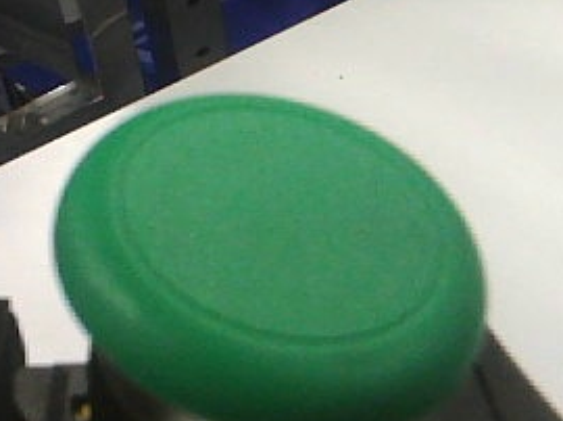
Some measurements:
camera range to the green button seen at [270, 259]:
88 millimetres
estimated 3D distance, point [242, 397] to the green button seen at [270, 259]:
12 millimetres
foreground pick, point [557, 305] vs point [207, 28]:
Point [557, 305]
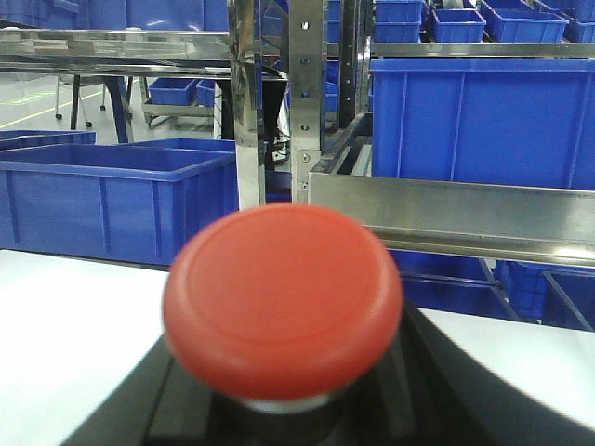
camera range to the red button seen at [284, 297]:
74 millimetres
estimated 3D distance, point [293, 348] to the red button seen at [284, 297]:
9 millimetres
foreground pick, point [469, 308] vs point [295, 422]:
Point [295, 422]
